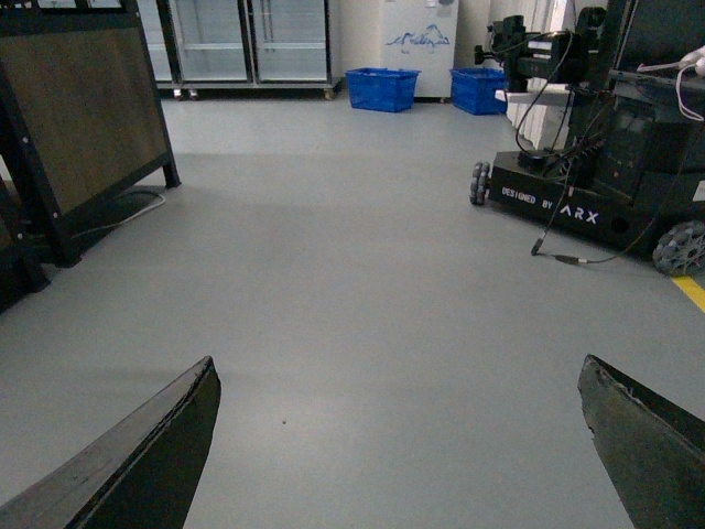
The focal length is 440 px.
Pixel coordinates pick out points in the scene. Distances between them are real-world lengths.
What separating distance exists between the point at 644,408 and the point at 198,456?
8.5cm

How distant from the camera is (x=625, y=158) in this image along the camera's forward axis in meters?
1.177

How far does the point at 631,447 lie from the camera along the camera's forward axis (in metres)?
0.082

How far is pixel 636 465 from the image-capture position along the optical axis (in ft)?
0.265

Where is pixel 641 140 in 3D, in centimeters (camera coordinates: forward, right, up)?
(111.3, 74.0, 33.1)

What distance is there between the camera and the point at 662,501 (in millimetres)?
76

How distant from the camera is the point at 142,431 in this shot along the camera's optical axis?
7.3 centimetres

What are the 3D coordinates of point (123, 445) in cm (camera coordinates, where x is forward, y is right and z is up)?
(7.0, -3.7, -2.8)

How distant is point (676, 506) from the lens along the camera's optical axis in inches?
2.88

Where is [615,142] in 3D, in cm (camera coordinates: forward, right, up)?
(120.8, 73.0, 35.3)

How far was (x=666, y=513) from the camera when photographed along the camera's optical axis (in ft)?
0.247

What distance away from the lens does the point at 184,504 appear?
8.3 cm

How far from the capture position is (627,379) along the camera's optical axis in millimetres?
90
